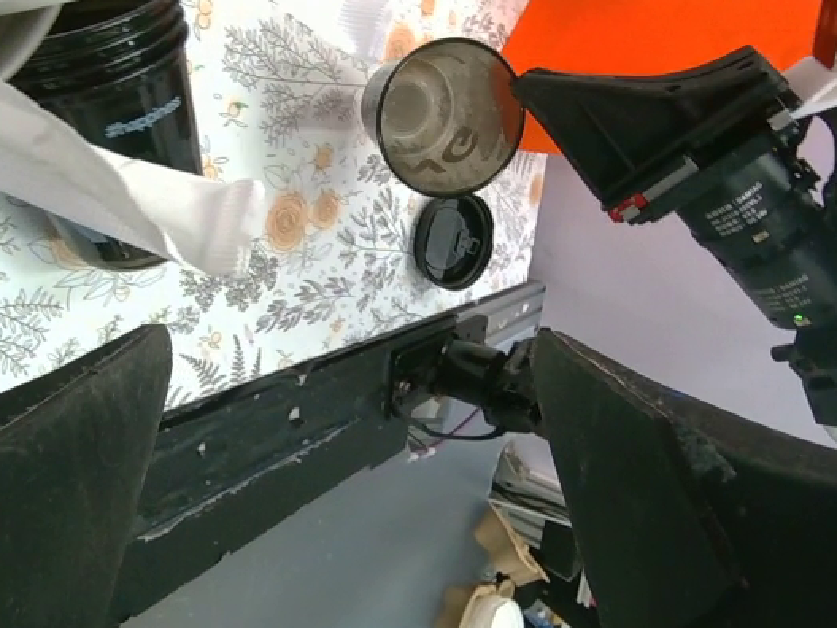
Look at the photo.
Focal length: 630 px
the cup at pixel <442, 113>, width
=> The cup at pixel <442, 113>: about 8.2 centimeters.
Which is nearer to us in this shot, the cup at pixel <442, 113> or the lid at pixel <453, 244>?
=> It looks like the cup is nearer.
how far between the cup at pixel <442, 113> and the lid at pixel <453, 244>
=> The distance is about 23.8 centimeters.
